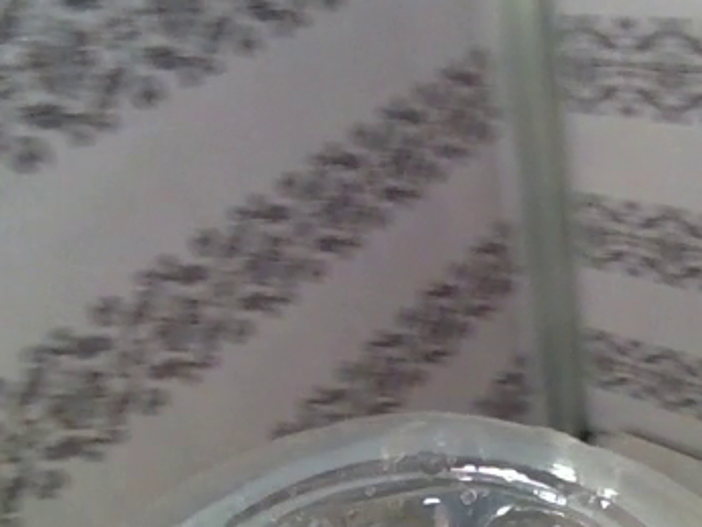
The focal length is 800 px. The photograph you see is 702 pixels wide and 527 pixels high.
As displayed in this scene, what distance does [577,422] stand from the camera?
0.727m

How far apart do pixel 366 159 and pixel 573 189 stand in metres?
0.205

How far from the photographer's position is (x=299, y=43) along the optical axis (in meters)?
0.413

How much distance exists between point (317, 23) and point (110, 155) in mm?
135

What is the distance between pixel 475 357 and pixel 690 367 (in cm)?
17.5

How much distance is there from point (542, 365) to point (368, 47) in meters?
0.350

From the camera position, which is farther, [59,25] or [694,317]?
[694,317]

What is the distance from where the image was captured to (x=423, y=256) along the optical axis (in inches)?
20.96

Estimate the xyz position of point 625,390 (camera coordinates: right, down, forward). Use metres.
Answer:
(0.240, 0.111, 0.677)

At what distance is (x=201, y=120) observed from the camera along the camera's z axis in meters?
0.381

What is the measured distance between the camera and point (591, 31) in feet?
1.712

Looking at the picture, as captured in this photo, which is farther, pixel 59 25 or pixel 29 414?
pixel 29 414

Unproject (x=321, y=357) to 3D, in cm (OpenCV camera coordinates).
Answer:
(-1.7, 5.7, 48.0)

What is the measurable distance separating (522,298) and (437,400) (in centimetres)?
11.9

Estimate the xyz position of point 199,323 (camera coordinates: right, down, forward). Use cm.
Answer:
(-7.5, 3.0, 40.5)

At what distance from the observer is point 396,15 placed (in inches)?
18.13

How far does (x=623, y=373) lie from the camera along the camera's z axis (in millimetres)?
670

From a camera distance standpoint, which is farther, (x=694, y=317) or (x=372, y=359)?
(x=694, y=317)

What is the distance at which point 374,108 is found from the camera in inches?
18.32

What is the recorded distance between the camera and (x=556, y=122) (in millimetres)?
568

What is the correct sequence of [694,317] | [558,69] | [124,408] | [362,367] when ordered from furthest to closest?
[694,317] > [558,69] > [362,367] > [124,408]

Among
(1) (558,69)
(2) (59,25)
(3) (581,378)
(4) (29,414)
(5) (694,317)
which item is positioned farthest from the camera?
(3) (581,378)

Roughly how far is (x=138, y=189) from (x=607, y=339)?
0.441 metres
